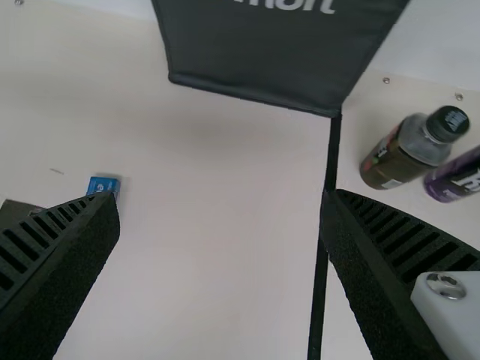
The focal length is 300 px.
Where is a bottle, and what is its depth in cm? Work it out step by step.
Location: (417, 145)
Endpoints: (396, 127), (433, 167)
Size in the image = √((433 − 396)² + (167 − 127)²) = 54 px
Actual size ≈ 6.6 cm
Depth = focal length × actual size / size in the image = 300 × 6.6 / 54 = 36.7 cm
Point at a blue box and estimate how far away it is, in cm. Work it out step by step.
Location: (99, 184)
Endpoints: (88, 184), (119, 189)
Size in the image = √((119 − 88)² + (189 − 184)²) = 31 px
Actual size ≈ 4.2 cm
Depth = focal length × actual size / size in the image = 300 × 4.2 / 31 = 40.6 cm
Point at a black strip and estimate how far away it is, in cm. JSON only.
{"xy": [335, 124], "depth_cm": 50.6}
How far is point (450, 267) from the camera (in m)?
0.070
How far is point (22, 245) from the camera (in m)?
0.080
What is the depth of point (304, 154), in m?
0.481
